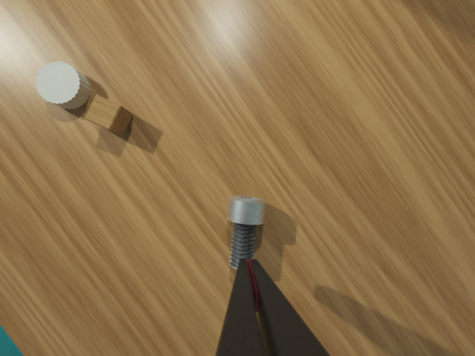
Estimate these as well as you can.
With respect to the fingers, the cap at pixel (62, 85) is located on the left.
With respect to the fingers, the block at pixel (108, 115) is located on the left.
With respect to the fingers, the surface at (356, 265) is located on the right.
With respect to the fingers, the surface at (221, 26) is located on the left.
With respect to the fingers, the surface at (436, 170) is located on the right.
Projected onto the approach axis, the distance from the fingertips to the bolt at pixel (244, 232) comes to 3 centimetres.
